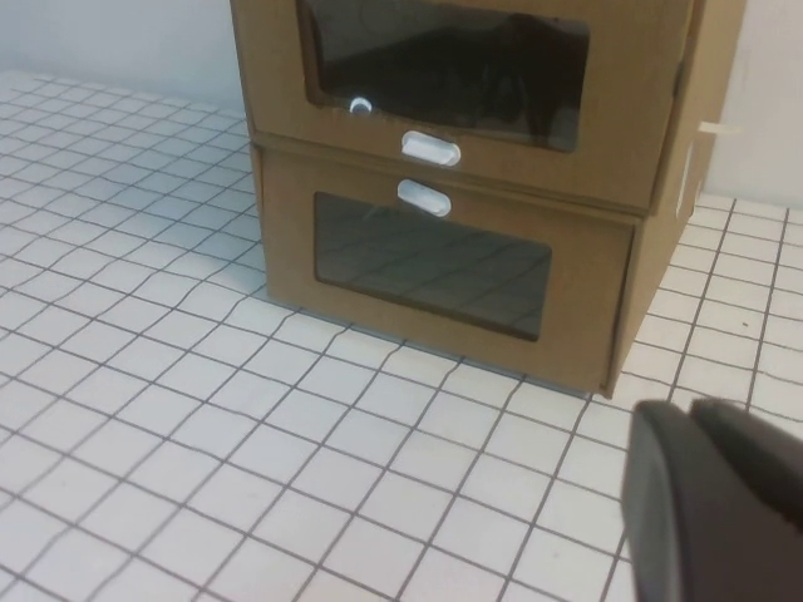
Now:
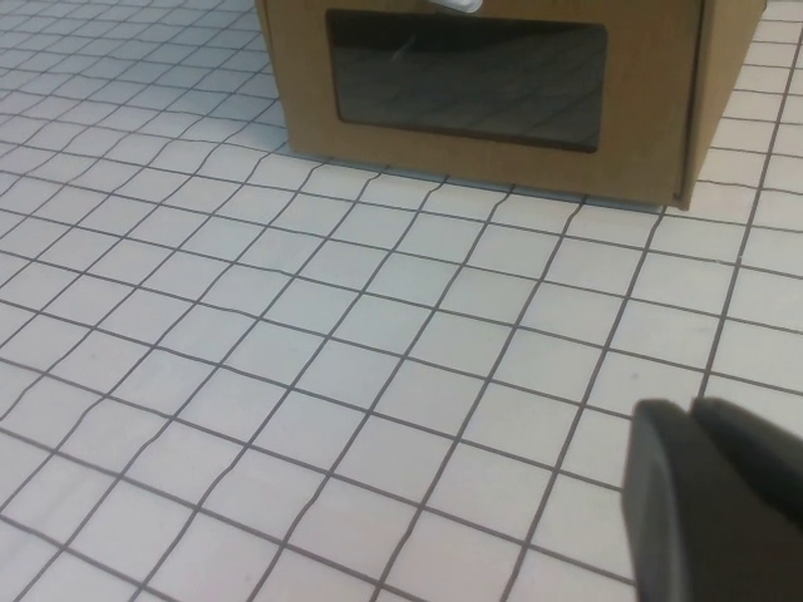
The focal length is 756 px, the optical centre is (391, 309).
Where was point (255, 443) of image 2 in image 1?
[210, 587]
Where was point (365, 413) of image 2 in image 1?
[314, 566]
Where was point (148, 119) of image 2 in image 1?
[135, 247]
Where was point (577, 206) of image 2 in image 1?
[517, 383]
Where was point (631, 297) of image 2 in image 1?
[558, 478]
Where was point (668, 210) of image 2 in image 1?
[594, 397]
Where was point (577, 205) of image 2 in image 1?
[518, 381]
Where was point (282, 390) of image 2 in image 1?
[239, 536]
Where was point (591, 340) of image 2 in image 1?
[520, 515]
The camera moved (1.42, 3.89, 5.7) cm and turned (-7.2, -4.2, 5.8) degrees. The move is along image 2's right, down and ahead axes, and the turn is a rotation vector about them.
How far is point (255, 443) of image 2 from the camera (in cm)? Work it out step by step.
In image 1: (210, 587)
Lens distortion: small
Without the rotation = (210, 587) rotated by (7.2, 4.2, -5.8) degrees = (296, 494)
Shift in y = 494 − 443 = 51 px
Pixels from centre = 494 − 309 = 185 px
Depth = (focal length × move down − pixels from centre × move ahead) ÷ shift = (756 × 3.89 − 185 × 5.7) ÷ 51 = (2940.84 − 1054.5) ÷ 51 = 1886.34 ÷ 51 = 37.0 cm
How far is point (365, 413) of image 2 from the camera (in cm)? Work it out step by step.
In image 1: (314, 566)
Lens distortion: small
Without the rotation = (314, 566) rotated by (7.2, 4.2, -5.8) degrees = (392, 467)
Shift in y = 467 − 413 = 54 px
Pixels from centre = 467 − 309 = 158 px
Depth = (focal length × move down − pixels from centre × move ahead) ÷ shift = (756 × 3.89 − 158 × 5.7) ÷ 54 = (2940.84 − 900.6) ÷ 54 = 2040.24 ÷ 54 = 37.8 cm
